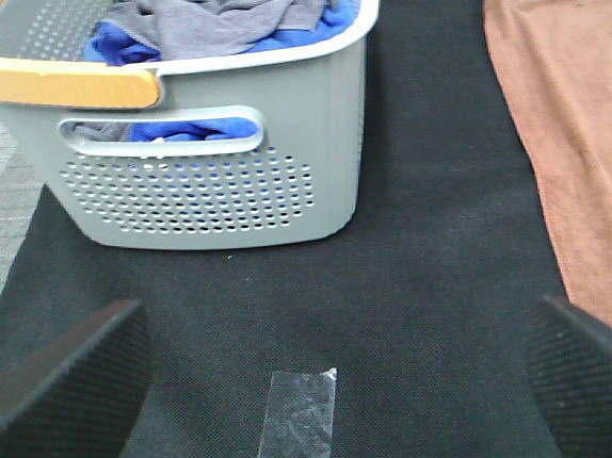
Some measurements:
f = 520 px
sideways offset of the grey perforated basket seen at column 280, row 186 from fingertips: Left: 3.7 centimeters
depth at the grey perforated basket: 36.7 centimeters
